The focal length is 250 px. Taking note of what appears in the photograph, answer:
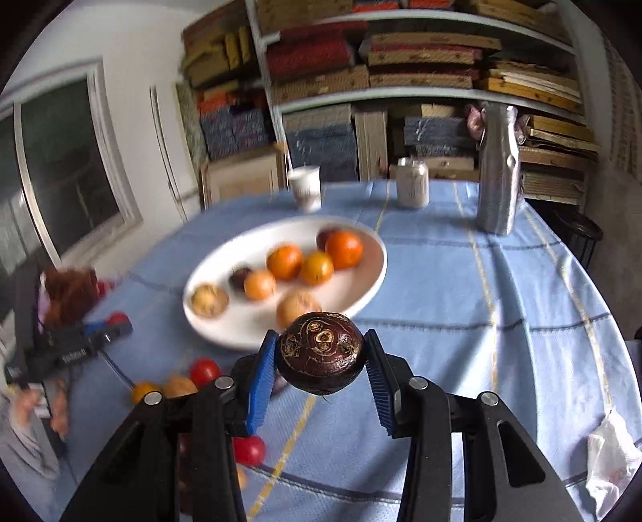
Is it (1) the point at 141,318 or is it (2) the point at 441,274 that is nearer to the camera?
(2) the point at 441,274

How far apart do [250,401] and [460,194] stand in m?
0.556

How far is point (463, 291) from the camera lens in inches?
9.84

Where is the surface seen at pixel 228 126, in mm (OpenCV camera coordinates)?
(-624, -981, 1348)

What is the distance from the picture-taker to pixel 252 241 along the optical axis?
0.386 meters

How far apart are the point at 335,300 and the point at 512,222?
322 mm

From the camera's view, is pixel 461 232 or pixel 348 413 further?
pixel 461 232

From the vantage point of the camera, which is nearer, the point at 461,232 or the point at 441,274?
the point at 441,274

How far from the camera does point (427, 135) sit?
1035 mm

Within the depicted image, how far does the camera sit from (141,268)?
0.447 meters

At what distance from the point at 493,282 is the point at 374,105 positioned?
1.294 meters

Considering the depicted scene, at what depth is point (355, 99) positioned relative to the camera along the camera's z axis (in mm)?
1066

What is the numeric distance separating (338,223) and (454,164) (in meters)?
1.079

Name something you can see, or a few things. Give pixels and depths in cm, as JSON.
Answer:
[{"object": "white bowl", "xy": [372, 281], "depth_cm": 24.8}, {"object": "dark purple fruit", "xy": [321, 352], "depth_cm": 10.4}, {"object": "desk", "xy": [501, 304], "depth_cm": 21.8}]

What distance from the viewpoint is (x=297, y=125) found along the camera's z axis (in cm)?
122.0

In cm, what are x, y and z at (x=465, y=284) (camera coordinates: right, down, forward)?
(16.9, 1.2, 25.8)

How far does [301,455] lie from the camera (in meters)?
0.146

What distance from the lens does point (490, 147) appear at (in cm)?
27.2
